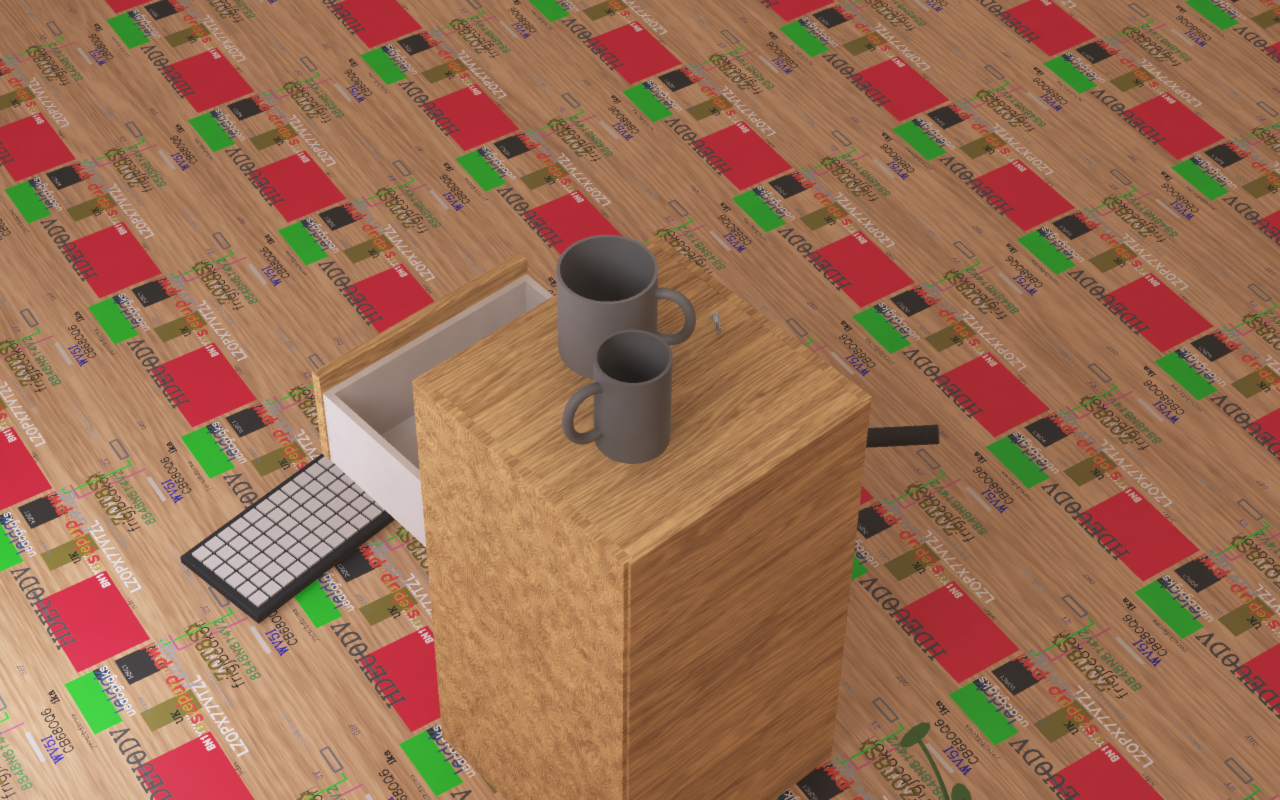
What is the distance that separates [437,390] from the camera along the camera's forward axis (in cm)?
214.5

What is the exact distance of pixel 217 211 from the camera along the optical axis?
10.220 ft

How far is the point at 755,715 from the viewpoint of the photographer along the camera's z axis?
2341mm

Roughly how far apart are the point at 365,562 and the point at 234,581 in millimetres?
148

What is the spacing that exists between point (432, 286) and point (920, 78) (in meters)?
0.774

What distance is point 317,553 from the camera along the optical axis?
269.1cm

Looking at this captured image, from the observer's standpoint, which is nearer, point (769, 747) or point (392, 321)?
point (769, 747)

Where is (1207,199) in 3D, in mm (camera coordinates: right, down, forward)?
(742, -262, 3148)

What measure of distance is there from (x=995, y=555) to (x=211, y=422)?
0.931 metres

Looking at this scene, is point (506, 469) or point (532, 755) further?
point (532, 755)

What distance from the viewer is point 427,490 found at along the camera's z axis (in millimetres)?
2247

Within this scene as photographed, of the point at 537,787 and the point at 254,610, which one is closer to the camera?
the point at 537,787

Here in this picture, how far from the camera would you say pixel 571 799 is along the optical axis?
2.347 m

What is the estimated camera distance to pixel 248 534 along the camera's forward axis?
2.710m

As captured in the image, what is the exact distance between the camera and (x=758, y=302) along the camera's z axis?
3.005 meters

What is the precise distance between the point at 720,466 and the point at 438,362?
47.7 centimetres

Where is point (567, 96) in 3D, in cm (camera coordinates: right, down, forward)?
(-9.9, -41.4, 328.5)

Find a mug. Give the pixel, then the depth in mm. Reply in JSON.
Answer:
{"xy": [609, 281], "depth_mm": 2186}
